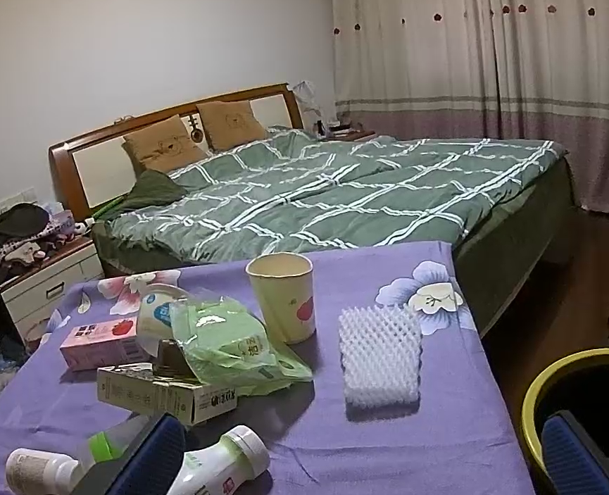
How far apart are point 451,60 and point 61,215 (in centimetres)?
285.4

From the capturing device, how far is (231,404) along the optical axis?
0.37 metres

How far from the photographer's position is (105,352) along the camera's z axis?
1.569 feet

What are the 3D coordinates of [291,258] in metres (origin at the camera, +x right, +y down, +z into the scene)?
(-0.015, 0.012, 0.480)

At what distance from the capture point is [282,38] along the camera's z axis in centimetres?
325.8

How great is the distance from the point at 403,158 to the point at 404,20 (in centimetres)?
177.8

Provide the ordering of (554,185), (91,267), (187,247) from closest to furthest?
(187,247)
(554,185)
(91,267)

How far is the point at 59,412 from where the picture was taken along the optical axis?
1.362 feet

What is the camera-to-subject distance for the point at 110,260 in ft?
6.71

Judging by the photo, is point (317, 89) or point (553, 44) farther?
point (317, 89)

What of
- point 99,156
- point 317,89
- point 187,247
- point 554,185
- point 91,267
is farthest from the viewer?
point 317,89

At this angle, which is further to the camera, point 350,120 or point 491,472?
point 350,120

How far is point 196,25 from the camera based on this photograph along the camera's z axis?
2.73m

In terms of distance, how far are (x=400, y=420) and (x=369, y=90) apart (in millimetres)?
3562

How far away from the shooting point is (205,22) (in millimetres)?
2779

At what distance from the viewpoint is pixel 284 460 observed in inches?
12.28

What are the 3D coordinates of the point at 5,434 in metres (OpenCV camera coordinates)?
(-0.365, 0.202, 0.388)

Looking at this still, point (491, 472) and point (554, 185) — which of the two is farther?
point (554, 185)

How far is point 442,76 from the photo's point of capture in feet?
10.03

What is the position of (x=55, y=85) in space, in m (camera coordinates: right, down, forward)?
(-1.509, -0.997, 2.163)

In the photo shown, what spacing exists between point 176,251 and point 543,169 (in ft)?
5.10

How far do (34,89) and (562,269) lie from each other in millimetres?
3167

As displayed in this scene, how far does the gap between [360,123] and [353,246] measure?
9.338 feet
